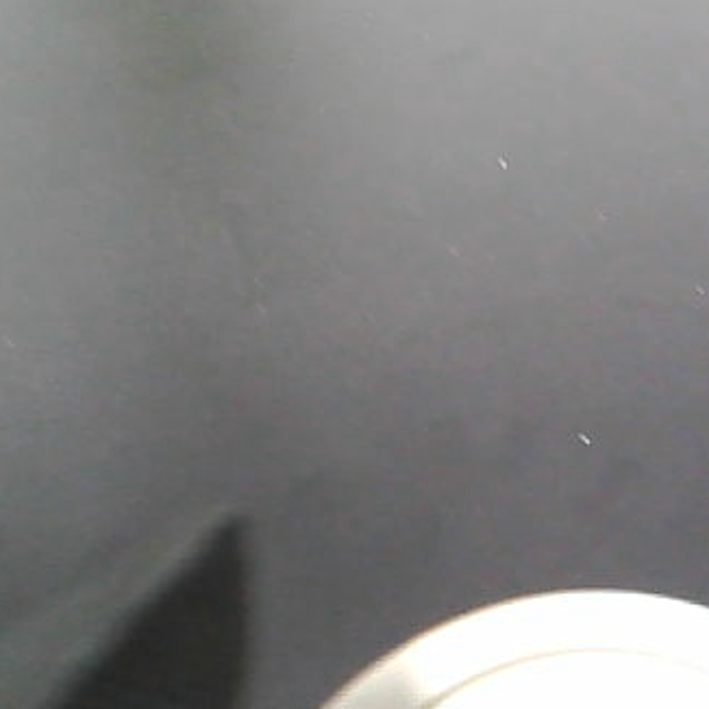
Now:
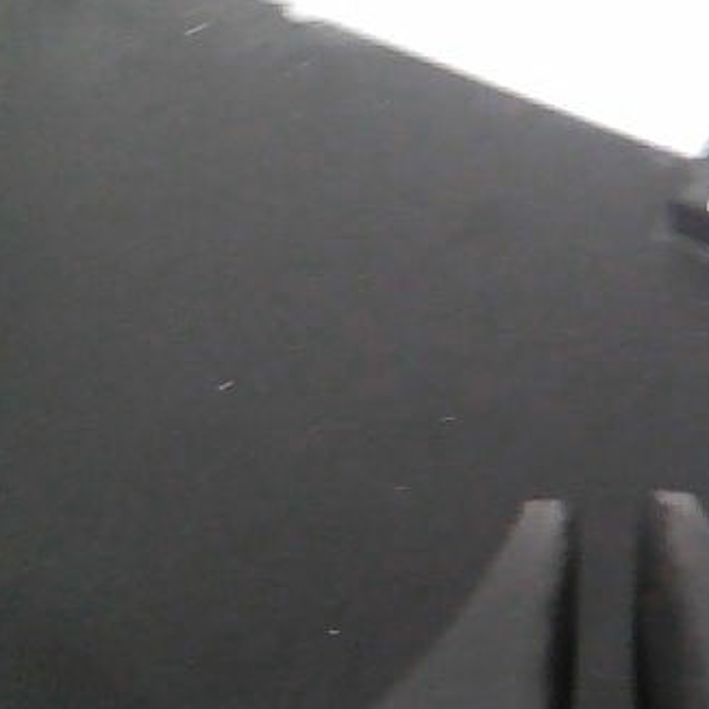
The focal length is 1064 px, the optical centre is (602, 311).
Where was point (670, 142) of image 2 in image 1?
out of view
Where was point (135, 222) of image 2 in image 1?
[439, 17]
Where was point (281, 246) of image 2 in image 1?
[593, 45]
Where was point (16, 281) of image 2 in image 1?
[303, 57]
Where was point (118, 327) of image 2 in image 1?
[396, 102]
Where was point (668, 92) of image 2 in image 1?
out of view
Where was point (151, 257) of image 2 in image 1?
[447, 46]
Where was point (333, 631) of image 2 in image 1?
[583, 440]
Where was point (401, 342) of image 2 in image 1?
out of view
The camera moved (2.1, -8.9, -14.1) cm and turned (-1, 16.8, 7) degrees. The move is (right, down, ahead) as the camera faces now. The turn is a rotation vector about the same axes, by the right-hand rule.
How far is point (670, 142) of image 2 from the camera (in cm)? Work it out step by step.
Same point in image 1: out of view, so can't triangulate
Depth by eye: about 73.8 cm
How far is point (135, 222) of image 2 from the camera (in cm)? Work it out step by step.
Same point in image 1: (439, 17)
Lens distortion: small
With the camera's turn undone = (439, 17) rotated by (1, -16.8, -7) degrees = (52, 11)
Disparity in y = 11 - 222 = -211 px
Pixels from centre = 11 - 311 = -300 px
Depth = (focal length * move down - pixels from centre * move ahead) / disparity = (1064 * (-8.9) - (-300) * (-14.1)) / (-211) = (-9469.6 - 4230) / (-211) = -13699.6 / (-211) = 64.9 cm
